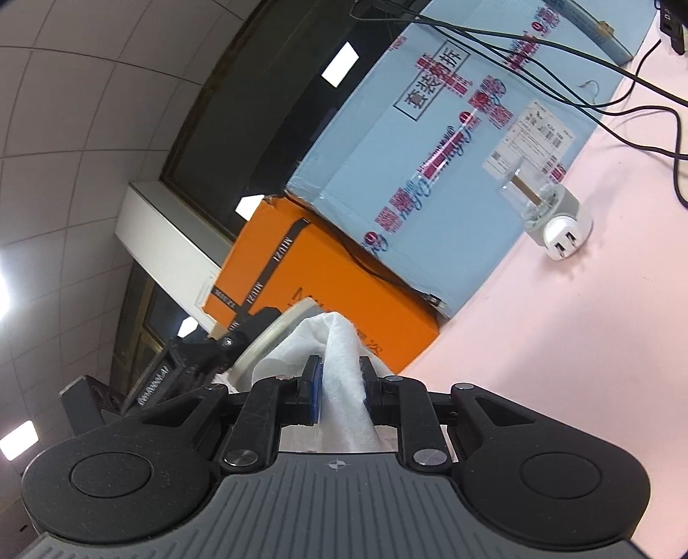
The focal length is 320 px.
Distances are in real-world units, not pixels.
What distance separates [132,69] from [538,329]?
230.7 cm

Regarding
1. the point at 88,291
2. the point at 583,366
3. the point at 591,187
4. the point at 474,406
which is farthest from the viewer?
the point at 88,291

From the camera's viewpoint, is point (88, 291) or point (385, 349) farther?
point (88, 291)

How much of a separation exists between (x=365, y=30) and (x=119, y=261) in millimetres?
3083

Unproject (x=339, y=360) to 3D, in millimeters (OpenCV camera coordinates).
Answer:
(2, 26, 114)

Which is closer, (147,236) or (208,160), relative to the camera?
(147,236)

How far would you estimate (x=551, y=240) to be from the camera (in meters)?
0.214

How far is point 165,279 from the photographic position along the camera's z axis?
2232 mm

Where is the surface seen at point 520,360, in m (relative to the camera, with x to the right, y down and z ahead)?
(0.139, 0.054, 0.207)

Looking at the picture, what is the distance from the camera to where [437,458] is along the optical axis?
55 millimetres

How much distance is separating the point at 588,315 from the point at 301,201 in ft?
1.200

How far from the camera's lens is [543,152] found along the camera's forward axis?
32.5cm

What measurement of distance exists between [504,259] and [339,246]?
219mm

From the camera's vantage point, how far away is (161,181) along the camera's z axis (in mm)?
2434

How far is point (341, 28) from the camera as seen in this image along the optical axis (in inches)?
76.25

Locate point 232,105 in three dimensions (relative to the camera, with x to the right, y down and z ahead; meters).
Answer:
(-0.837, -1.496, 2.236)

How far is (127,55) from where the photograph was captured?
4.062 feet

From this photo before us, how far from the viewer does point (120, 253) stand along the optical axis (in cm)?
253.5

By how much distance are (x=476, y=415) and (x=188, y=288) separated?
2390mm

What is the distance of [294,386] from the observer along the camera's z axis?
3.91 inches

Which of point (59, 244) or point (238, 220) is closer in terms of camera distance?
point (59, 244)

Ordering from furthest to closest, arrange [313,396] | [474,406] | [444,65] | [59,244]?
[59,244] > [444,65] > [313,396] > [474,406]

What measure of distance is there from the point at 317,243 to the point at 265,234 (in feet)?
0.238
